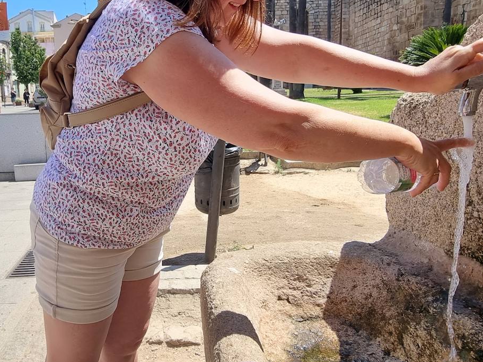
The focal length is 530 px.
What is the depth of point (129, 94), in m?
1.087
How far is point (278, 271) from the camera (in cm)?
186.5
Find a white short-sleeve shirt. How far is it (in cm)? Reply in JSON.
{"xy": [124, 146], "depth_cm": 114.6}
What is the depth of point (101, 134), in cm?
115.4
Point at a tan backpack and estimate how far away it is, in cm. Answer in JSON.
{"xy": [64, 78], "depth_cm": 121.9}
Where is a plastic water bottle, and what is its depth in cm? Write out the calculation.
Pixel: (386, 176)
Endpoints: (357, 175), (419, 178)
Span in pixels = √((419 − 357)² + (178 − 175)²) = 62 px
Real span ≈ 14.0 cm
Depth = focal length × real span ÷ span in pixels = 530 × 14.0 ÷ 62 = 119.7 cm
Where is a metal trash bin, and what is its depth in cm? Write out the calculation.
Pixel: (227, 182)
Endpoints: (207, 213), (233, 144)
Span in pixels = √((233 − 207)² + (213 − 144)²) = 74 px
Real span ≈ 45.0 cm
Depth = focal length × real span ÷ span in pixels = 530 × 45.0 ÷ 74 = 322.3 cm
